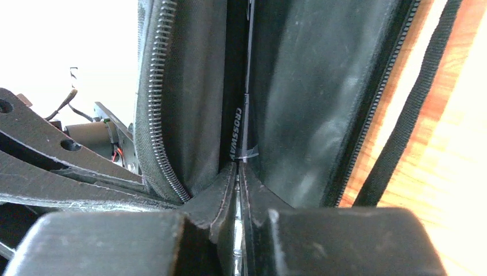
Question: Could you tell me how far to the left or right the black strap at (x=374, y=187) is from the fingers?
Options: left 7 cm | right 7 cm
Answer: right 7 cm

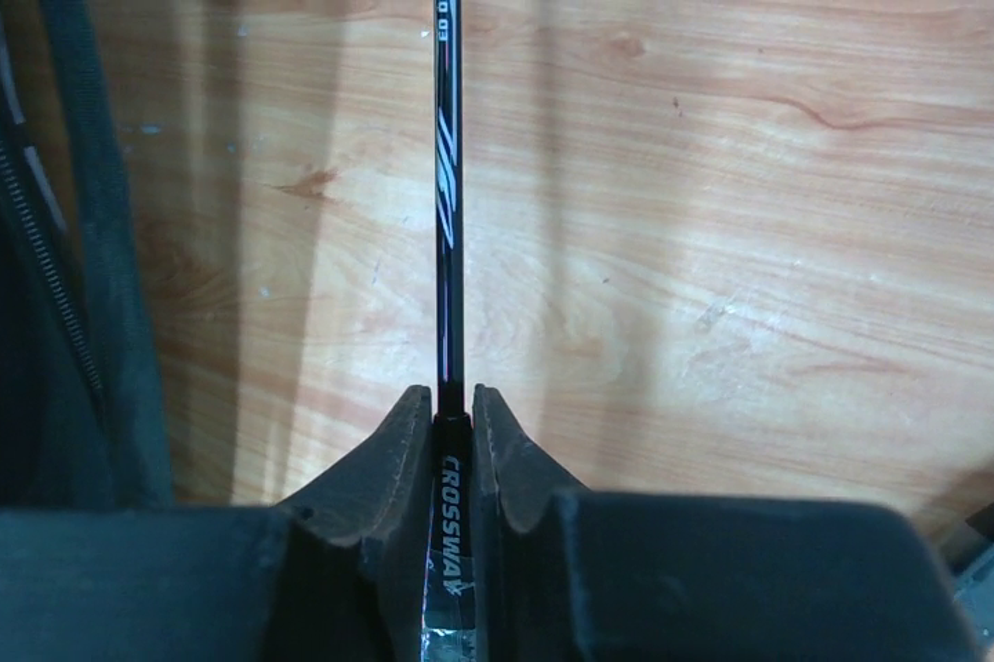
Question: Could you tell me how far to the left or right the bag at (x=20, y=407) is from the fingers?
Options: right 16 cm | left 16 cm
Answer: left 16 cm

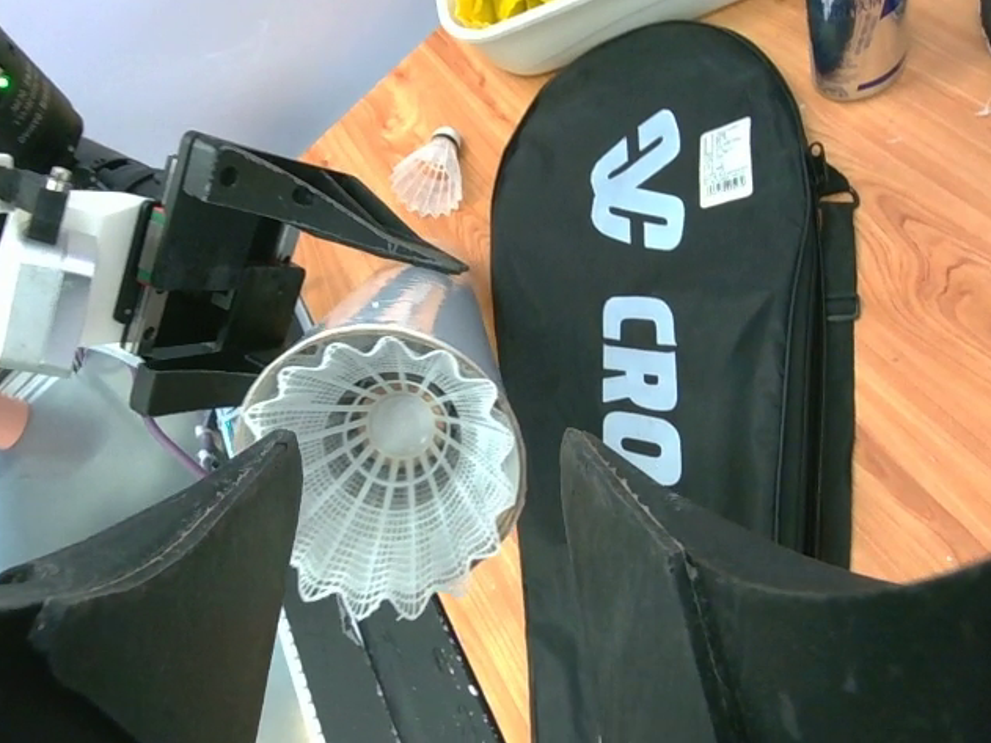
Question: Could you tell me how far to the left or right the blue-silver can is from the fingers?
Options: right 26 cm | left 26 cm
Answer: right 26 cm

